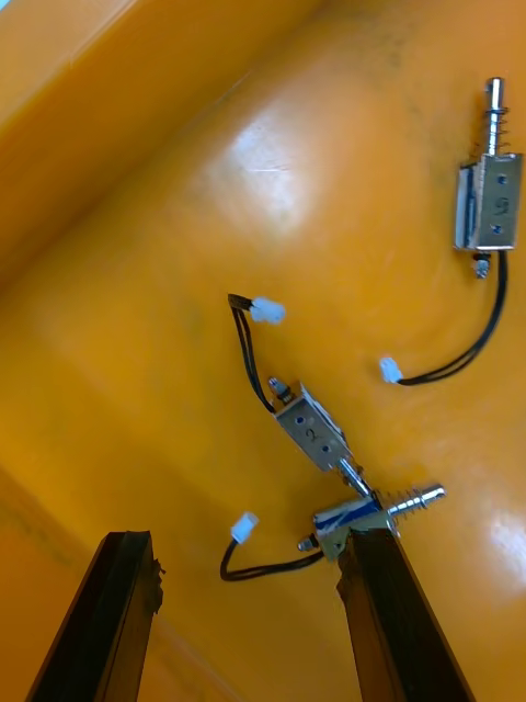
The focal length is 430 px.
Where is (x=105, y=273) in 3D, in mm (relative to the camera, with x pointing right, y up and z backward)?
(-53, 24, -155)

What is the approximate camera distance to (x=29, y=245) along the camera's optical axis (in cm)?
13.9

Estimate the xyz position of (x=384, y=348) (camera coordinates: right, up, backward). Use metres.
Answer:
(0.050, -0.003, -0.162)

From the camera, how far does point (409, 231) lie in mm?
153

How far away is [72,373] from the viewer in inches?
6.45

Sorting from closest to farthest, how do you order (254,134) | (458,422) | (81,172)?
(81,172)
(254,134)
(458,422)

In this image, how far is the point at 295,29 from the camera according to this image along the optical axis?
13.7 centimetres

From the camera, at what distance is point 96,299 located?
158mm

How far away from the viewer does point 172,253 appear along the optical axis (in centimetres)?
15.4

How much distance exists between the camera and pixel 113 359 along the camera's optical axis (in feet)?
0.533

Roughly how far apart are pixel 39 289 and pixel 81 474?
0.247 feet

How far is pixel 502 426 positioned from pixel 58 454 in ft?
0.583

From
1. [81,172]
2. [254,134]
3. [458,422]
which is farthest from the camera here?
[458,422]

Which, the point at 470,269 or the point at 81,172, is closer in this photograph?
the point at 81,172

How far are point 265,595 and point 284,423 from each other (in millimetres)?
89

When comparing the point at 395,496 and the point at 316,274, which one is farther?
the point at 395,496

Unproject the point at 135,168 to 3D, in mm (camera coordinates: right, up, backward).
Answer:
(-40, 58, -146)

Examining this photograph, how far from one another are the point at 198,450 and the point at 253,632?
92mm

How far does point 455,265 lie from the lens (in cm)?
15.6

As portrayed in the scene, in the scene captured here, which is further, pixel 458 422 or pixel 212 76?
pixel 458 422

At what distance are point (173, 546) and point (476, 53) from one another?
0.215 metres

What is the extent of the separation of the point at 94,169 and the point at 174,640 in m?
0.196

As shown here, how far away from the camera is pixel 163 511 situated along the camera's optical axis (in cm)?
17.7
